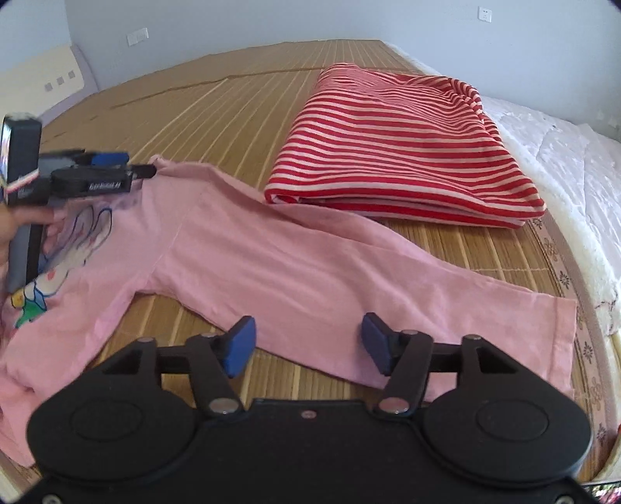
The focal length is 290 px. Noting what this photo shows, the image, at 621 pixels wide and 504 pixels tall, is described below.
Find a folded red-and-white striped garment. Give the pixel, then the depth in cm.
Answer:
(396, 147), 21.4 cm

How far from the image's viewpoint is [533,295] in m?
0.152

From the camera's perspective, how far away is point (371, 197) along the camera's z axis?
0.646ft

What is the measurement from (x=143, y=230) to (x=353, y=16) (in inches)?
62.11

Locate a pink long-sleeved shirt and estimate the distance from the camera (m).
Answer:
(248,248), 0.203 m

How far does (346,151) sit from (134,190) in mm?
231

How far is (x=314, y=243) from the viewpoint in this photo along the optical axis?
0.641 feet

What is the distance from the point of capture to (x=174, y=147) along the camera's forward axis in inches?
13.79

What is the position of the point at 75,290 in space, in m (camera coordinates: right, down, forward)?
(-0.201, 0.031, 0.186)

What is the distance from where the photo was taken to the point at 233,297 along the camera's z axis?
176mm

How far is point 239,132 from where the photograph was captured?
1.140 ft

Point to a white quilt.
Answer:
(562, 155)

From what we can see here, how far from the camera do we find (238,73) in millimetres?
650

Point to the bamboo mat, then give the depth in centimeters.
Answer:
(217, 105), 45.8 centimeters

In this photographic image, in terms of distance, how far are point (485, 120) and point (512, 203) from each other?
0.383 ft

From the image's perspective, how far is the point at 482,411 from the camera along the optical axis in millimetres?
48

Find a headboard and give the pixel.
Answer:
(38, 81)

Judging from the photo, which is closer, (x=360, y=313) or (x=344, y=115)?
(x=360, y=313)

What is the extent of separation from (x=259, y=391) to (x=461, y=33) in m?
1.871

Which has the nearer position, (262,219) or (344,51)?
(262,219)

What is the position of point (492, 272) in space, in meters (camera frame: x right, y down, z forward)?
(0.126, 0.012, 0.170)

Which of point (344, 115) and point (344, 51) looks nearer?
point (344, 115)
